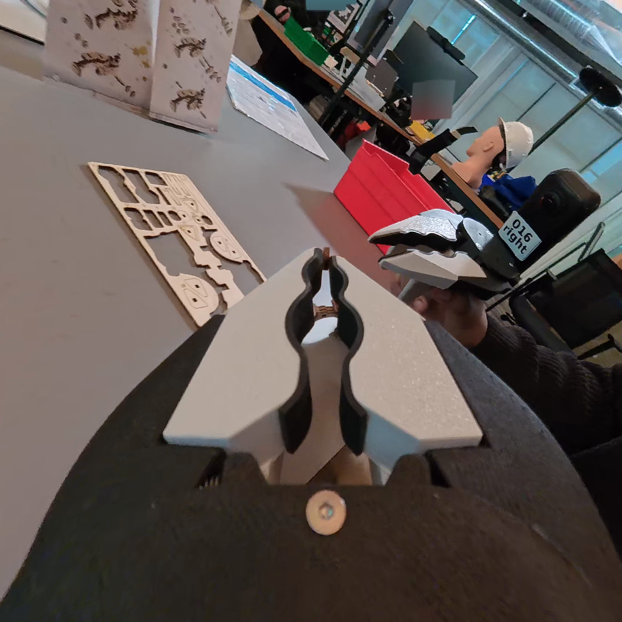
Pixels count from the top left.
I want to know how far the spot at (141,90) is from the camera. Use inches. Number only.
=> 13.6
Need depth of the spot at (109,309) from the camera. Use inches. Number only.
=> 8.2
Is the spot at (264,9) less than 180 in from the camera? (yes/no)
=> Yes.
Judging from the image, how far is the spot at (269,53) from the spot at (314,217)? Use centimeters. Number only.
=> 244.8
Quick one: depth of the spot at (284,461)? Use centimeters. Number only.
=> 21.5
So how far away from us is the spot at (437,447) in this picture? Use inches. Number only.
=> 2.5
